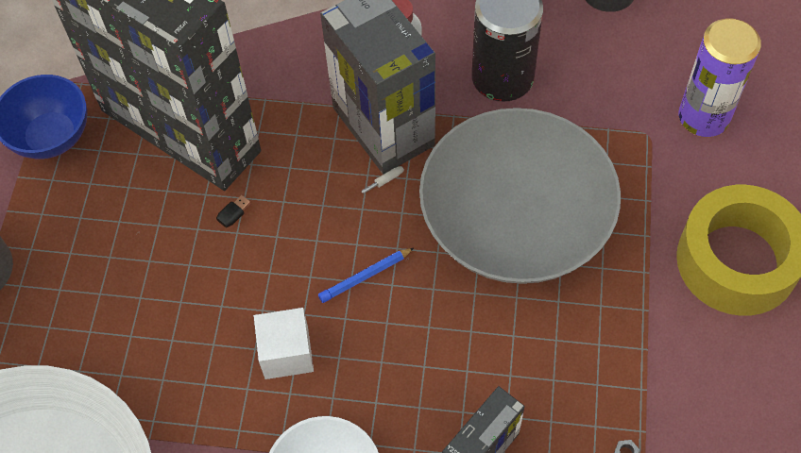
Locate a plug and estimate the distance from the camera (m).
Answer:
(384,178), 1.161 m

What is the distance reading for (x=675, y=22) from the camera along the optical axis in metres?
1.258

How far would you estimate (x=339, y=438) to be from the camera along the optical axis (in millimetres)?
1032

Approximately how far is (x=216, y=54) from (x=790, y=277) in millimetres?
555

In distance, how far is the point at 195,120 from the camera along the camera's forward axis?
1065mm

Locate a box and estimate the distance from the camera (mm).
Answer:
(381,79), 1035 mm

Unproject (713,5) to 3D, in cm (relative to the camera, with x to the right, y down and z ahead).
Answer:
(34.3, -24.3, 126.7)

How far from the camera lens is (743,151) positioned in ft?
3.864

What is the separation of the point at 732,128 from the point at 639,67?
0.118 metres

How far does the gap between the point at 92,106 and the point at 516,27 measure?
0.456 meters

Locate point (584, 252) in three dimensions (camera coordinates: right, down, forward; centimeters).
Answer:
(17.3, 2.4, 109.0)

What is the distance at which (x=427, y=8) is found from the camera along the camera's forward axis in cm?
127.5

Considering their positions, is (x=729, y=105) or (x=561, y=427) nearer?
(x=561, y=427)

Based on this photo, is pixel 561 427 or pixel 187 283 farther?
pixel 187 283

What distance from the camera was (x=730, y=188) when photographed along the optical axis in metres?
1.103

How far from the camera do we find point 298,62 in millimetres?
1244

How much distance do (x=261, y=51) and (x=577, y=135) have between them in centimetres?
36.1

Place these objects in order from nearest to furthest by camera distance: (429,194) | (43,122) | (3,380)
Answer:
(3,380) < (429,194) < (43,122)

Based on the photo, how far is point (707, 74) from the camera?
1.100 meters
